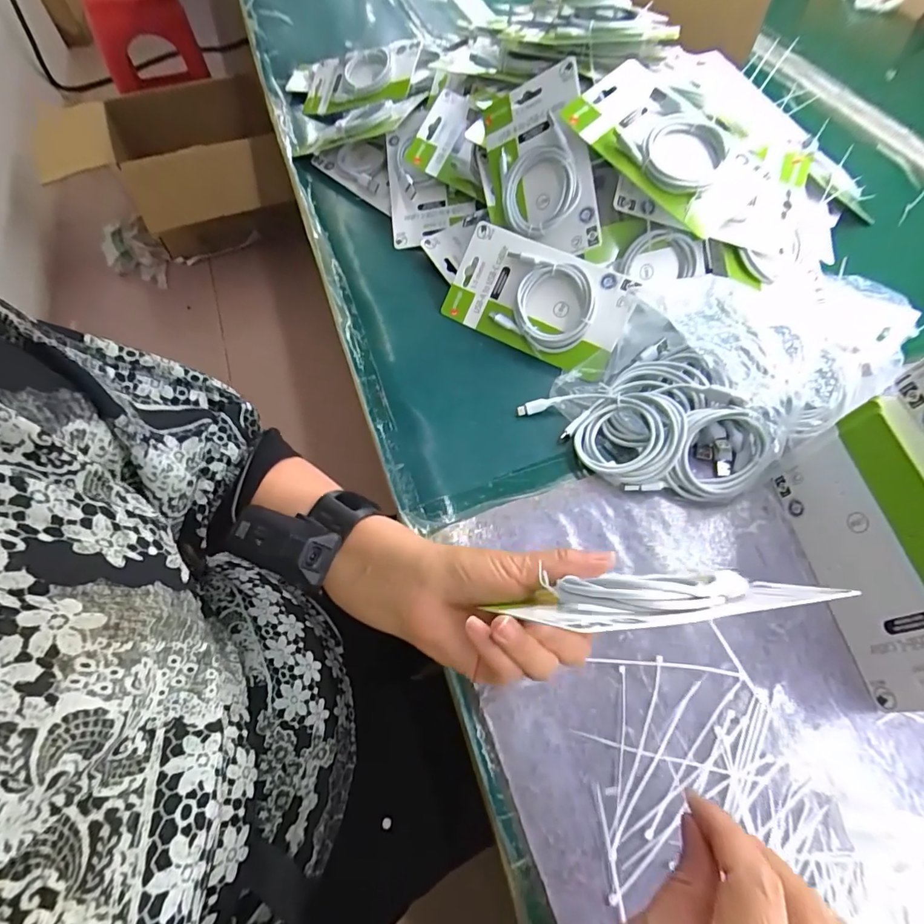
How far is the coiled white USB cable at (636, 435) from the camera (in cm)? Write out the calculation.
Endpoints: (568, 434), (687, 434)
True size ≈ 10.1 cm
Size in pixels = 687 - 568 = 119 px
Focal length ≈ 470 px
Distance from the camera = focal length * true size / size in pixels = 470 * 10.1 / 119 = 39.9 cm
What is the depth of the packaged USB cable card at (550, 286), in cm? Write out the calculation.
Endpoints: (460, 265), (620, 334)
True size ≈ 17.4 cm
Size in pixels = sqrt((620 - 460)^2 + (334 - 265)^2) = 174 px
Distance from the camera = focal length * true size / size in pixels = 470 * 17.4 / 174 = 47.0 cm
